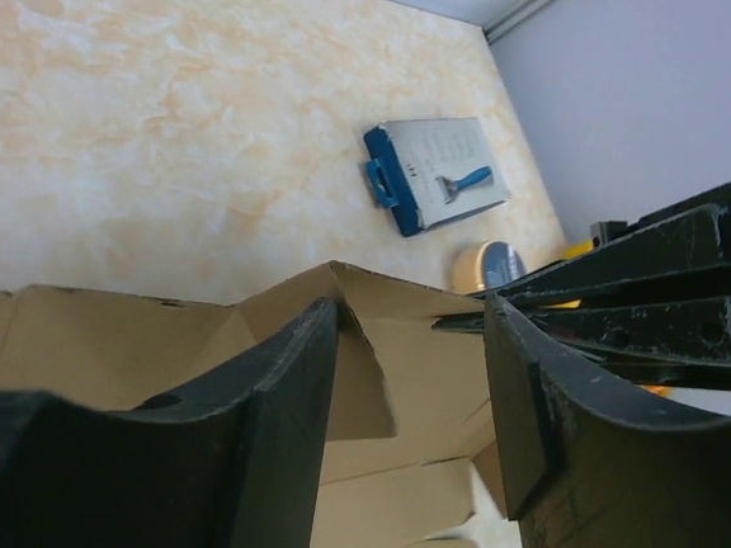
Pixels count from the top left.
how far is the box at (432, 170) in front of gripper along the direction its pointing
320 mm

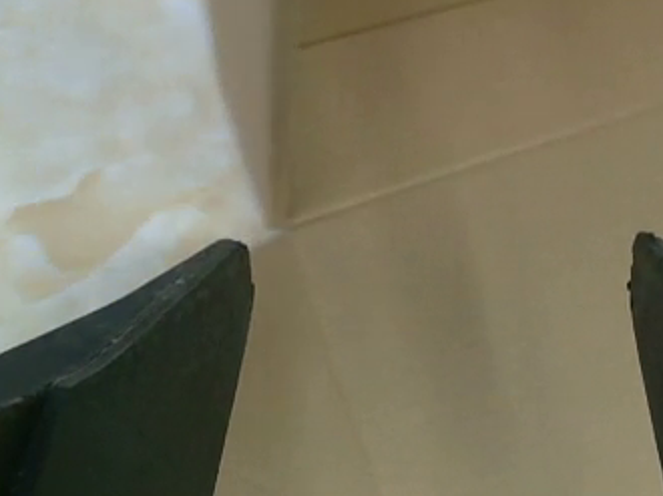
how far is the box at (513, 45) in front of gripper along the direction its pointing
140 mm

